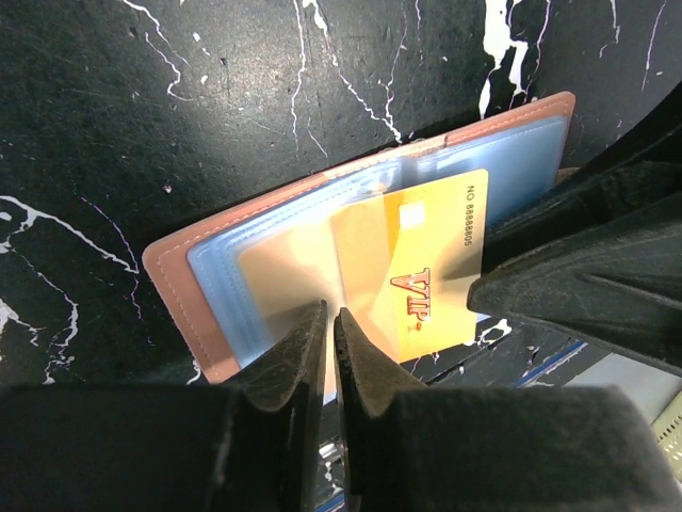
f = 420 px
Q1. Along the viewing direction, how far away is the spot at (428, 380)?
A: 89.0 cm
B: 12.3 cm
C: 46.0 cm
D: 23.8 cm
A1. D: 23.8 cm

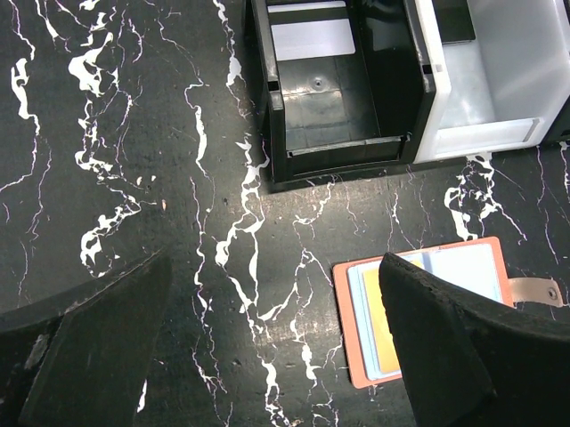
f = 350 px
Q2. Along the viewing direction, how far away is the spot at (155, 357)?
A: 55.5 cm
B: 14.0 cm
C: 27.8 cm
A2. C: 27.8 cm

